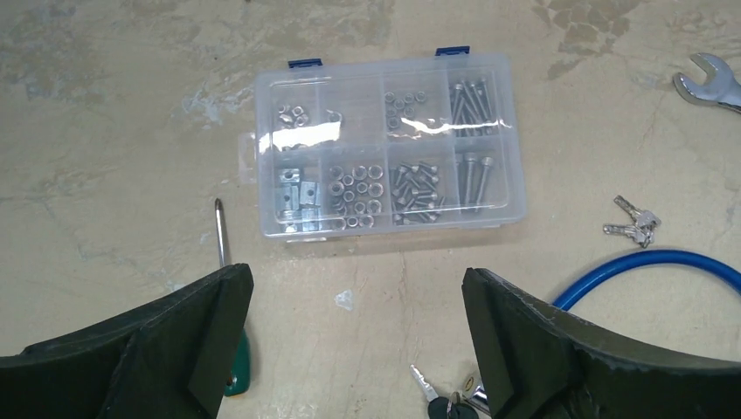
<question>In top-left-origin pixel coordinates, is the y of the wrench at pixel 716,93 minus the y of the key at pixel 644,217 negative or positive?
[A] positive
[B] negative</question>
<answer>B</answer>
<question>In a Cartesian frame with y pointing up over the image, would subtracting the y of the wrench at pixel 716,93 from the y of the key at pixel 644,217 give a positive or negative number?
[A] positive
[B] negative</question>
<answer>B</answer>
